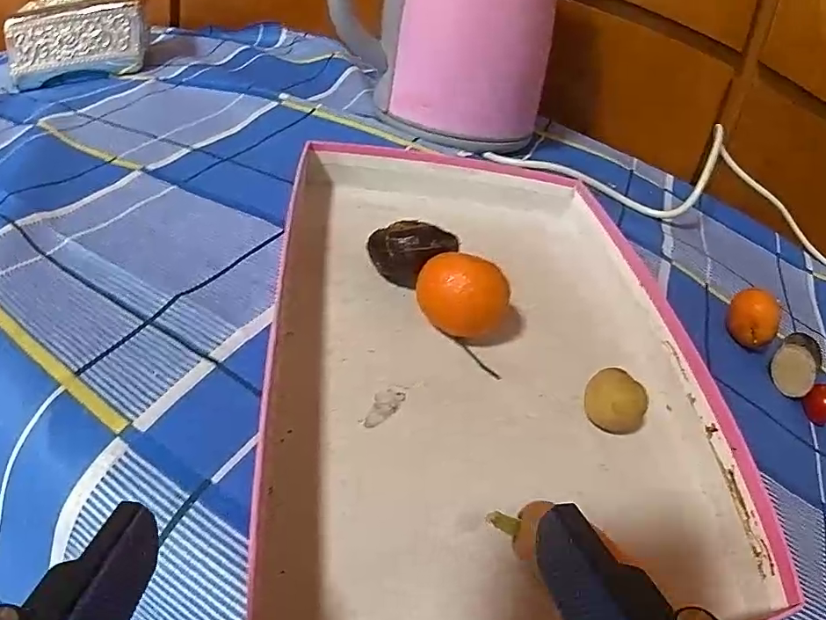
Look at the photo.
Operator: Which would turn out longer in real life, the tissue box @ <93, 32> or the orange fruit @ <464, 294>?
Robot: the tissue box
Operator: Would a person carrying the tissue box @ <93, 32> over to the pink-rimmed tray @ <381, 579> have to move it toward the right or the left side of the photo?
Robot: right
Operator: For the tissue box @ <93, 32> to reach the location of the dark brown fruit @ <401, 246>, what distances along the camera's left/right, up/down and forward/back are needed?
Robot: 30.5 cm to the right; 30.9 cm down; 22.9 cm back
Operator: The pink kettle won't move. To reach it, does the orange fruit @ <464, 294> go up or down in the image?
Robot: up
